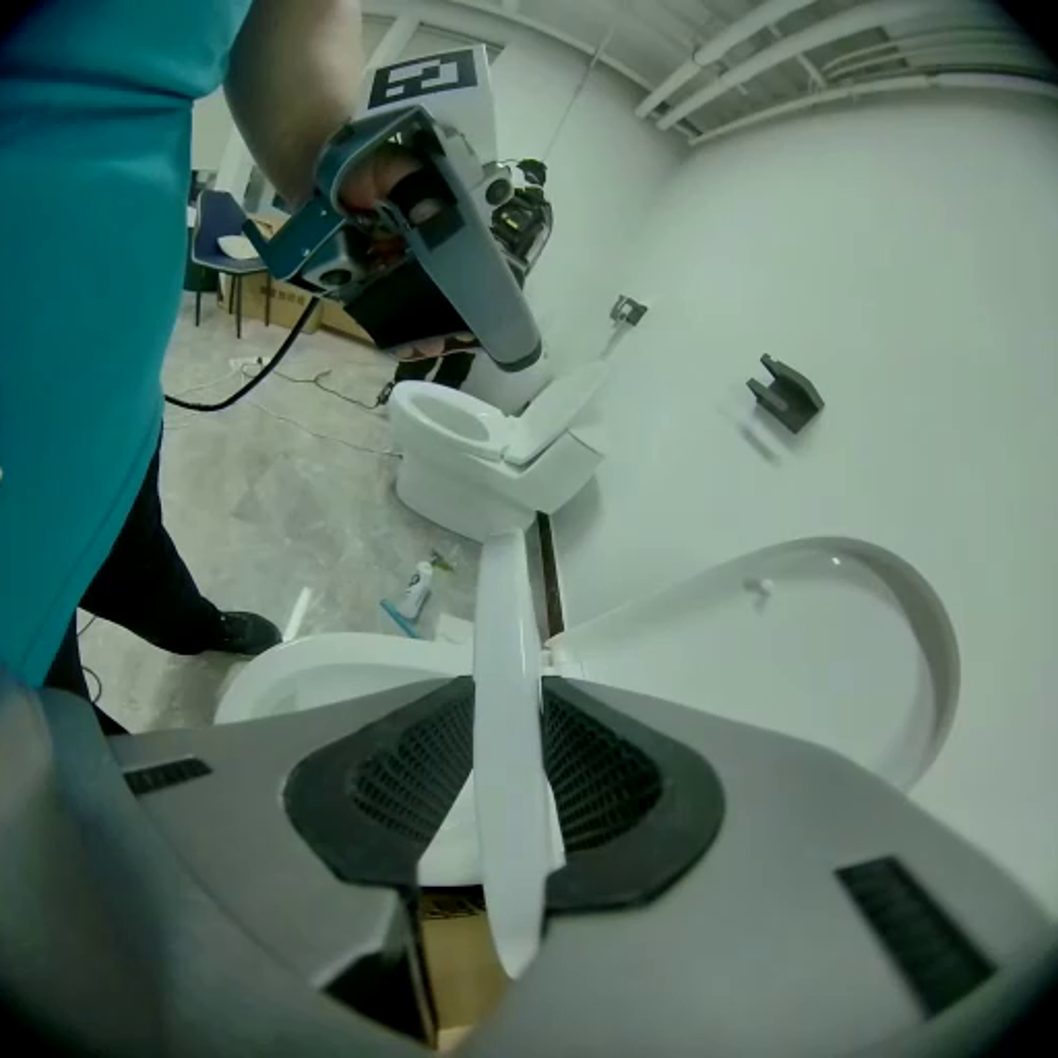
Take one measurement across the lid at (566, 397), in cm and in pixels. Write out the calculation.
True size ≈ 46.0 cm
Edge pixels: (506, 458), (602, 362)
Size in the image = sqrt((602 - 506)^2 + (458 - 362)^2) = 136 px
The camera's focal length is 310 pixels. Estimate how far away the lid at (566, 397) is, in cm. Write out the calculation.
Distance from the camera = focal length * true size / size in the image = 310 * 46.0 / 136 = 104.9 cm
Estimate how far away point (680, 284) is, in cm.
107.8
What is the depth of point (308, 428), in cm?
121.4
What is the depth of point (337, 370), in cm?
159.0
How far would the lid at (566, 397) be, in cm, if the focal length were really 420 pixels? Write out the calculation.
Distance from the camera = focal length * true size / size in the image = 420 * 46.0 / 136 = 142.1 cm
